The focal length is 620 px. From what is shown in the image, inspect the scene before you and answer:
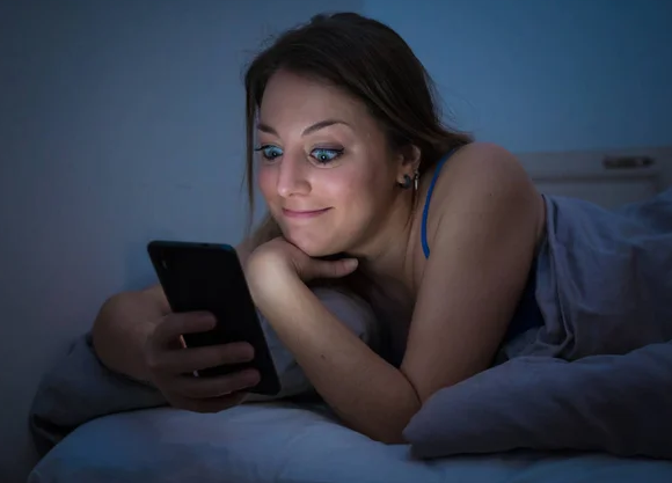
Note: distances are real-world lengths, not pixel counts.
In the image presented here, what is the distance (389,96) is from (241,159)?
0.43 metres

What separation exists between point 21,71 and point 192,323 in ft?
1.41

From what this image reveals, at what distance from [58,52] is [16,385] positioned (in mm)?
461

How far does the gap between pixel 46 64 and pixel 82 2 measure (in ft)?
0.38

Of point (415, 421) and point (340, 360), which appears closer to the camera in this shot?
point (415, 421)

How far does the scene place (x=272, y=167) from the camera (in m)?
0.86

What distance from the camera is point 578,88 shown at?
1.56 metres

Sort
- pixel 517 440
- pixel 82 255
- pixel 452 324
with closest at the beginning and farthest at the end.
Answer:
pixel 517 440, pixel 452 324, pixel 82 255

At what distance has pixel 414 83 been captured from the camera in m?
0.92

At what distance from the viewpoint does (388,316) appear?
1.08 m

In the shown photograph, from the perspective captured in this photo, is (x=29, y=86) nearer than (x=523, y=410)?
No

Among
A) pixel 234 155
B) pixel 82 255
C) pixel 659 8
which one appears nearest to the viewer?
pixel 82 255

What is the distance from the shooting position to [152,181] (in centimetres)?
101

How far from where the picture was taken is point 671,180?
1.53m

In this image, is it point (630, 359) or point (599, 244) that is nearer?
point (630, 359)

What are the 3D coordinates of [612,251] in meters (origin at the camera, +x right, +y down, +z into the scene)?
(0.37, 0.01, 0.84)

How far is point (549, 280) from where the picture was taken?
85cm

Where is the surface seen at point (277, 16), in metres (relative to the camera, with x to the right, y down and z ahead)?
(-0.12, -0.45, 1.25)

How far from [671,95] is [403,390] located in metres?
1.19

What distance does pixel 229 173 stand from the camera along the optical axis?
120 centimetres

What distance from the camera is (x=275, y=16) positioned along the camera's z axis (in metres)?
1.25

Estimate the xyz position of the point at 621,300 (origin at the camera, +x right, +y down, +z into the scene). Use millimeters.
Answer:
(361, 75, 792)

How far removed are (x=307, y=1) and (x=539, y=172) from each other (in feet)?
2.32
